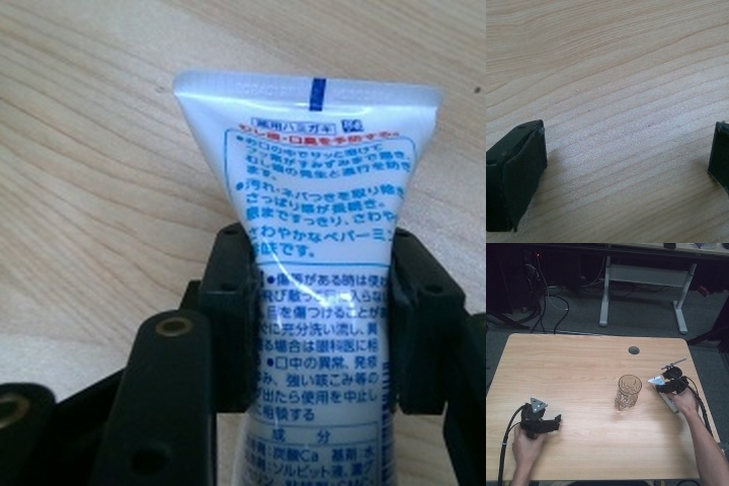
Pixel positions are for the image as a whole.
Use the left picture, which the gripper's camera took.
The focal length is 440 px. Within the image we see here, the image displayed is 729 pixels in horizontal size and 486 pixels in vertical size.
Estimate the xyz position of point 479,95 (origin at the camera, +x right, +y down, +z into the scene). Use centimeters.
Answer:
(7.2, -4.5, 12.8)

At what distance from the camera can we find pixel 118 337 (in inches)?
4.80

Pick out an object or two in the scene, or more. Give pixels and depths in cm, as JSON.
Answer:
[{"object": "white tube", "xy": [314, 252], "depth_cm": 8.0}]

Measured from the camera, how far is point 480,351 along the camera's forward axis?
63 mm

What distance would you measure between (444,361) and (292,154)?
0.157ft

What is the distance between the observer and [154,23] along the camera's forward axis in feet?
0.457

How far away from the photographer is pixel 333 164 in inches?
3.42

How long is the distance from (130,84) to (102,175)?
3.0 cm

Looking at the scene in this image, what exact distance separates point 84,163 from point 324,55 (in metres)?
0.079

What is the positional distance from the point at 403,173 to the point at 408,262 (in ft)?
0.061

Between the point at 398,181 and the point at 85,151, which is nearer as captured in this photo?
the point at 398,181

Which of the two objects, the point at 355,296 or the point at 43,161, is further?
the point at 43,161

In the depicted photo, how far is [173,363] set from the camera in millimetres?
64

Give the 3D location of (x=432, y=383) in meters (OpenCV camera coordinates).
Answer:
(0.033, 0.025, 0.075)

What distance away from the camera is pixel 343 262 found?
0.080 metres

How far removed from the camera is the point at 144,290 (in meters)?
0.124

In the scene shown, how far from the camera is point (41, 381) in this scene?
0.121m
